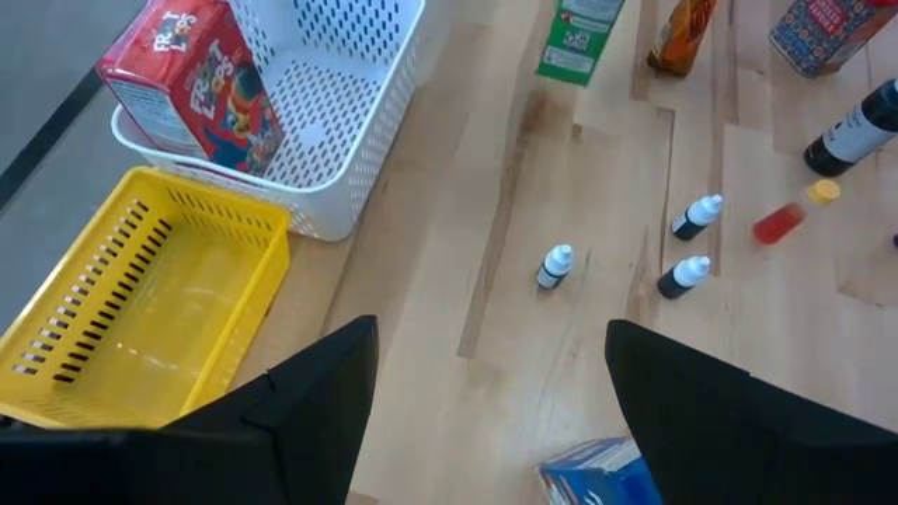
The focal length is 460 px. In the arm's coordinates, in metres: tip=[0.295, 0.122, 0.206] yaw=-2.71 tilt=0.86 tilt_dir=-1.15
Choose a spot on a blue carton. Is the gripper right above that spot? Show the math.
Blue carton: pixel (594, 476)
Spot straight below the gripper: (467, 444)
Error right in the image ≈ 0.050 m
Error up in the image ≈ -0.024 m
Image right, in the arm's axes = (cos(yaw), sin(yaw)) = (cos(-2.71), sin(-2.71)) = (-0.908, -0.418)
Image up, in the arm's axes = (-sin(yaw), cos(yaw)) = (0.418, -0.908)
Move = error right × image right + error up × image up = 0.050 × (-0.908, -0.418) + (-0.024) × (0.418, -0.908) = (-0.055, 0.001) m
Target = tip + move = (0.295, 0.122) + (-0.055, 0.001) = (0.240, 0.123) m
Distance to move = √((-0.055)² + 0.001²) = 0.055 m
Lined up (within 0.02 m)? 0.055 ≥ 0.02, so no
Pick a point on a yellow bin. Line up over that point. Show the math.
Yellow bin: pixel (126, 341)
Spot straight below the gripper: (467, 444)
Error right in the image ≈ -0.223 m
Error up in the image ≈ 0.060 m
Image right, in the arm's axes = (cos(yaw), sin(yaw)) = (cos(-2.71), sin(-2.71)) = (-0.908, -0.418)
Image up, in the arm's axes = (-sin(yaw), cos(yaw)) = (0.418, -0.908)
Move = error right × image right + error up × image up = -0.223 × (-0.908, -0.418) + 0.060 × (0.418, -0.908) = (0.228, 0.039) m
Target = tip + move = (0.295, 0.122) + (0.228, 0.039) = (0.523, 0.161) m
Distance to move = √(0.228² + 0.039²) = 0.231 m
Lined up before the move (within 0.02 m)? 0.231 ≥ 0.02, so no
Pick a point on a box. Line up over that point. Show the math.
Box: pixel (176, 68)
Spot straight below the gripper: (467, 444)
Error right in the image ≈ -0.155 m
Error up in the image ≈ 0.164 m
Image right, in the arm's axes = (cos(yaw), sin(yaw)) = (cos(-2.71), sin(-2.71)) = (-0.908, -0.418)
Image up, in the arm's axes = (-sin(yaw), cos(yaw)) = (0.418, -0.908)
Move = error right × image right + error up × image up = -0.155 × (-0.908, -0.418) + 0.164 × (0.418, -0.908) = (0.209, -0.084) m
Target = tip + move = (0.295, 0.122) + (0.209, -0.084) = (0.504, 0.038) m
Distance to move = √(0.209² + (-0.084)²) = 0.225 m
Lined up before the move (within 0.02 m)? 0.225 ≥ 0.02, so no
